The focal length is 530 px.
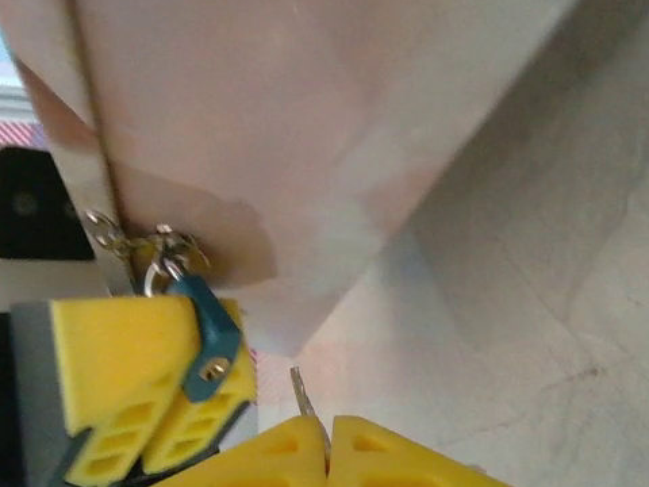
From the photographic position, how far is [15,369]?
160mm

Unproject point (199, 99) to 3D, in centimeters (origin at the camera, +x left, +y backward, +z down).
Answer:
(2.3, -9.7, -2.6)

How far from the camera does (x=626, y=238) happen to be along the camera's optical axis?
132mm

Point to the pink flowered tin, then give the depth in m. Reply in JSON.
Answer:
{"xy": [298, 81], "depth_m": 0.091}

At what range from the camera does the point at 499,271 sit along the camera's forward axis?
185 mm

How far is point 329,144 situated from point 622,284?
8.5 cm

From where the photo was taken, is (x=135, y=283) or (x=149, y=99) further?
(x=135, y=283)

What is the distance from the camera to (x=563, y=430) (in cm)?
15.2

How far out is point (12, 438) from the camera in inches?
6.35

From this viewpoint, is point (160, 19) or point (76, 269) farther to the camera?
point (76, 269)

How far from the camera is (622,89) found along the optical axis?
134 millimetres

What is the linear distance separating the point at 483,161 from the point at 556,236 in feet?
0.16

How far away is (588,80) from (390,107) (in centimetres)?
8.3

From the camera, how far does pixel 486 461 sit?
19.0cm

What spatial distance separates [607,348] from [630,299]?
0.01 metres

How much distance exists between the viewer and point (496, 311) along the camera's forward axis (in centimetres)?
18.5

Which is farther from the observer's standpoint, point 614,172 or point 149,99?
point 614,172

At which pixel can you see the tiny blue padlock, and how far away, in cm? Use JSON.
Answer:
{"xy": [206, 328], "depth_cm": 13.3}

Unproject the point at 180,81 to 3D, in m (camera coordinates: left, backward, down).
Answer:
(0.025, -0.093, -0.029)

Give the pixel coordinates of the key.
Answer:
(300, 392)
